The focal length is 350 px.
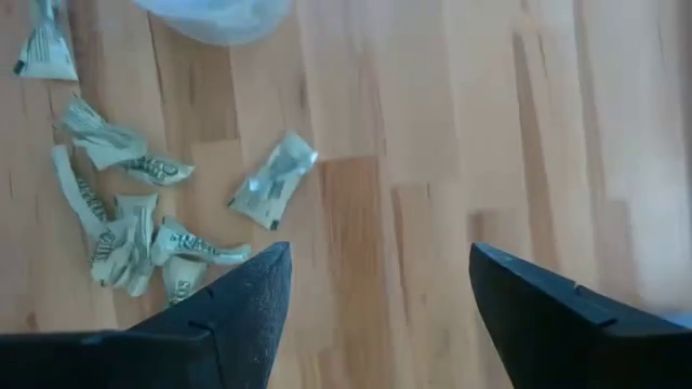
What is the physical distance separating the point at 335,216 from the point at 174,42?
0.465 ft

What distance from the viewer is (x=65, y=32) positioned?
0.201 m

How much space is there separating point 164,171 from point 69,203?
0.212ft

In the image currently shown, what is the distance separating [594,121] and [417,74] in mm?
124

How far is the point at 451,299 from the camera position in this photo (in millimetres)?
229

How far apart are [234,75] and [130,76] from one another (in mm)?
60

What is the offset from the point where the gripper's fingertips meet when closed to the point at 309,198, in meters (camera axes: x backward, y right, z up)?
(-0.109, -0.035, 0.017)

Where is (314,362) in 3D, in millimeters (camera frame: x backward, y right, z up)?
(-222, -22, -106)

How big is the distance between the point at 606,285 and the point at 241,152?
0.257m

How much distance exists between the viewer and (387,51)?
0.718 feet

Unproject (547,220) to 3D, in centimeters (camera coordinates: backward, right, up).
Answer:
(-23.2, 13.2, -1.7)

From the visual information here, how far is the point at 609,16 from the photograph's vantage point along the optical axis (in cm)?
23.0

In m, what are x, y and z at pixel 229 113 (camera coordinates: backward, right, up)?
(-0.212, -0.072, 0.049)

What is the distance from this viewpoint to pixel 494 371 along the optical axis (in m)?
0.234

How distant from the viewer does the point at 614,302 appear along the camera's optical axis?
68 millimetres

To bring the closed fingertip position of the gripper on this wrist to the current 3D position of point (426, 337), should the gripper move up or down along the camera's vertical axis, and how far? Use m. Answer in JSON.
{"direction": "down", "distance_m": 0.074}

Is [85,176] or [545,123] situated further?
[545,123]

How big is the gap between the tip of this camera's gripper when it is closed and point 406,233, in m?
0.118

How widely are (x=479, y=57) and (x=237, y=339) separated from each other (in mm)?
221

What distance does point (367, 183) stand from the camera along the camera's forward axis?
0.221 metres

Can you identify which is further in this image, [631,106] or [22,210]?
[631,106]

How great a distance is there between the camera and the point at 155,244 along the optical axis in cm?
20.1

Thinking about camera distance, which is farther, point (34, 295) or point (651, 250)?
point (651, 250)

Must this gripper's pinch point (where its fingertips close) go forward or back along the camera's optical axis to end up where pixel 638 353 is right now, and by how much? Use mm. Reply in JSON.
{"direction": "back", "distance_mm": 58}

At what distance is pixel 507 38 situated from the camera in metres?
0.225
